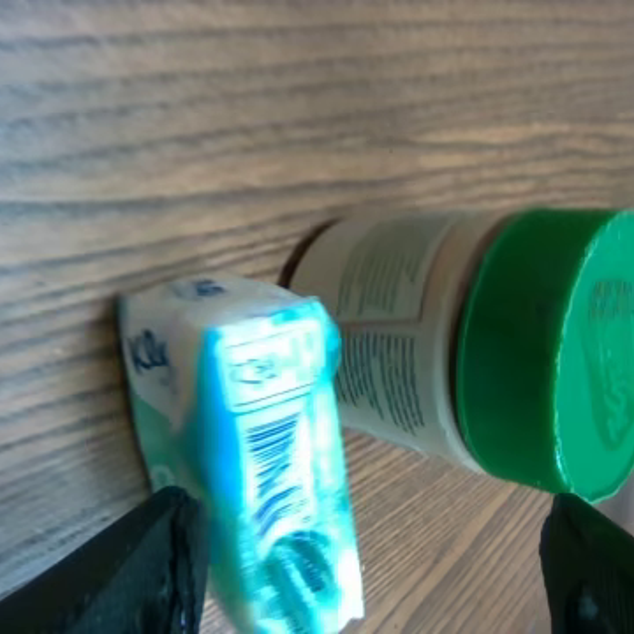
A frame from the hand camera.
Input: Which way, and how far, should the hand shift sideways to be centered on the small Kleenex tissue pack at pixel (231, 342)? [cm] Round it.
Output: left 2 cm
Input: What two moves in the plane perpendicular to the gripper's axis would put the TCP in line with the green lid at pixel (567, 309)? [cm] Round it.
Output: right 4 cm, up 3 cm
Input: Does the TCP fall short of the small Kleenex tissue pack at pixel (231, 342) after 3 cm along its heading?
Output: no
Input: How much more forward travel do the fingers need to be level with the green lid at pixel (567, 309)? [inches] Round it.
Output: 1 in
